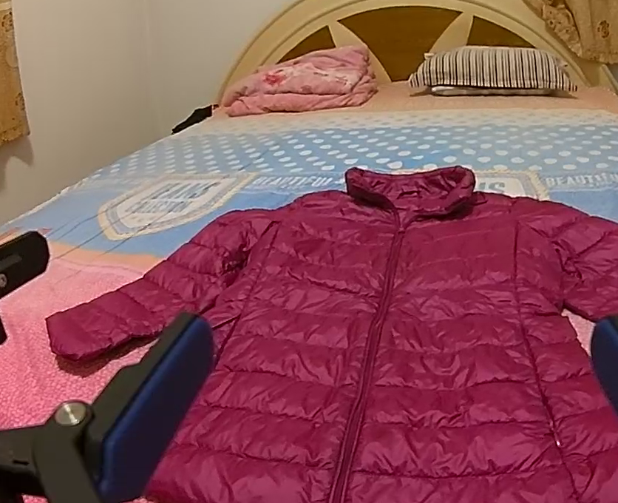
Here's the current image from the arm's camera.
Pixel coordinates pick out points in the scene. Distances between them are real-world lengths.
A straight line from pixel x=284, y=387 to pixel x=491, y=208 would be 419 mm long.
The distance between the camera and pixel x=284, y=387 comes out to 384 mm.
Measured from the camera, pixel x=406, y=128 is 1194 mm away.
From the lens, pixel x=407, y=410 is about 340 mm away.
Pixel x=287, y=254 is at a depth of 560 mm.
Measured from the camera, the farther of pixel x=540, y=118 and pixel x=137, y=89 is pixel x=137, y=89.
